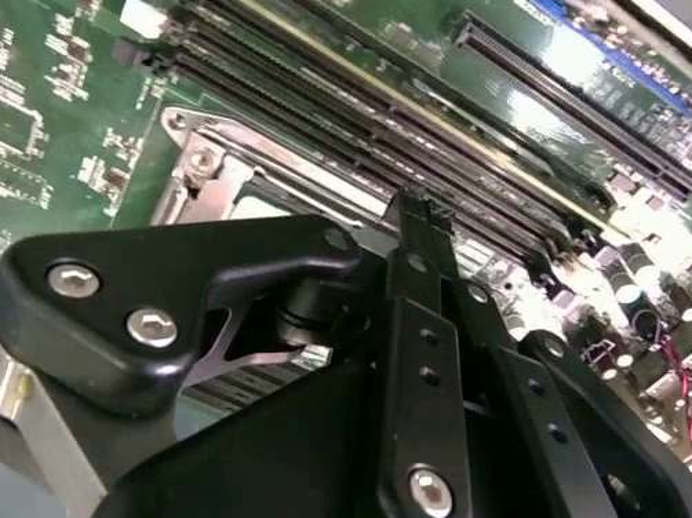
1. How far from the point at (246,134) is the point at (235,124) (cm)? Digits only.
0.4
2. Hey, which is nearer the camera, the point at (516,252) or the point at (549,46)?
point at (549,46)
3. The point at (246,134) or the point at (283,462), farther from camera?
point at (246,134)
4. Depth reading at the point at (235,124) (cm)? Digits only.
16.8
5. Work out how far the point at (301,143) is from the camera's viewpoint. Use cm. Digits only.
17.0
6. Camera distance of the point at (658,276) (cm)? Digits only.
19.1
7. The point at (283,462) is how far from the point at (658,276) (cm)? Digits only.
17.4
